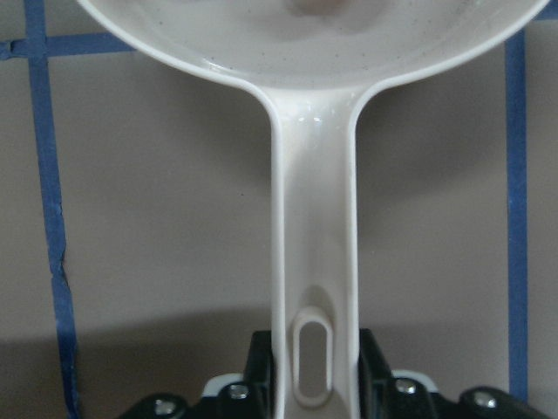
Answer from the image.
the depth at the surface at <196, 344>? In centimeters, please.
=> 21.4
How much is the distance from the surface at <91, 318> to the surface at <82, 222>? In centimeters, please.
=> 5.1
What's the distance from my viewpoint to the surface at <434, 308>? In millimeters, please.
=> 212
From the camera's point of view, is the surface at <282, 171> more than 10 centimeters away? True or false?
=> True.
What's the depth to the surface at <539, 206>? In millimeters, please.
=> 207
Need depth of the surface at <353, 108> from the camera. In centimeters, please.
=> 16.0
